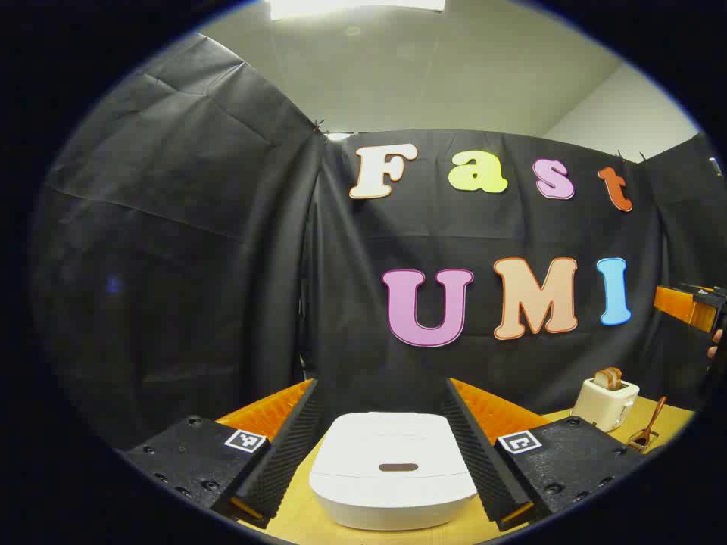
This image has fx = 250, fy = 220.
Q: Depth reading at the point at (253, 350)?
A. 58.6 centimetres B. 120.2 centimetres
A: A
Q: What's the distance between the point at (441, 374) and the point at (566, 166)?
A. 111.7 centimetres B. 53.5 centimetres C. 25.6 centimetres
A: A
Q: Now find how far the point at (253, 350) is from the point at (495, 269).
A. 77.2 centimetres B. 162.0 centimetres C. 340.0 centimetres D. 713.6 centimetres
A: A
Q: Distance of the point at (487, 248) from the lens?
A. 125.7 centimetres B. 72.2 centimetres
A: B
